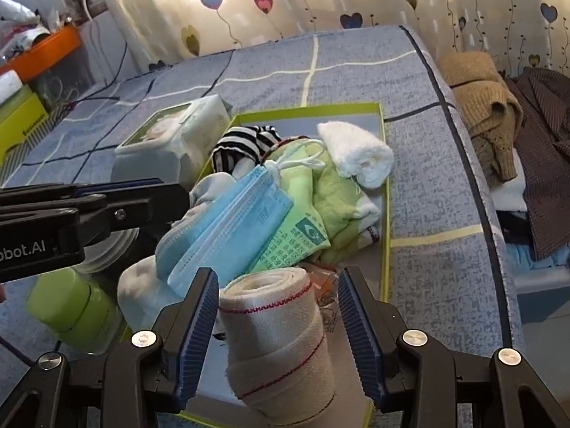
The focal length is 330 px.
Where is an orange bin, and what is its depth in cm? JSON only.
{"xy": [50, 50], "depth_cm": 66.4}
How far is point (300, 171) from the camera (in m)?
0.224
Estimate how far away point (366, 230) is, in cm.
20.4
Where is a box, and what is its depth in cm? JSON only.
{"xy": [343, 426], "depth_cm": 13.7}
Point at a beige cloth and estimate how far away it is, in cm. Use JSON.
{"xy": [491, 112], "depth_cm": 40.5}
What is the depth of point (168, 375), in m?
0.067
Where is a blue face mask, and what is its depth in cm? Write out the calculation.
Location: (251, 211)
Edges: (215, 201), (269, 240)
Span in pixels = √((269 - 215)² + (240 - 201)²) = 67 px
Actual span ≈ 3.6 cm
Distance from the camera = focal length × actual span / span in pixels = 330 × 3.6 / 67 = 17.7 cm
